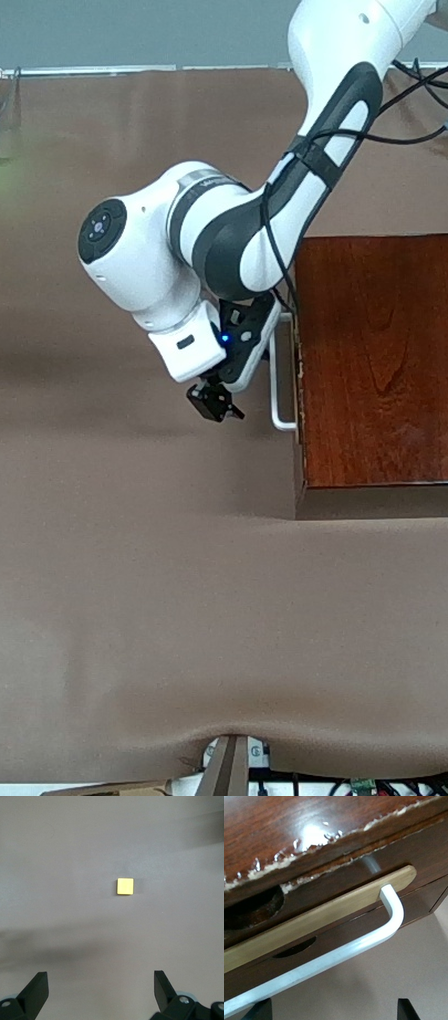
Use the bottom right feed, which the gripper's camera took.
Q: Calculate the gripper-frame translation, excluding approach, that aligns the gripper with the handle at <335, 956>. [inches]
A: 0.1 right, 1.9 up
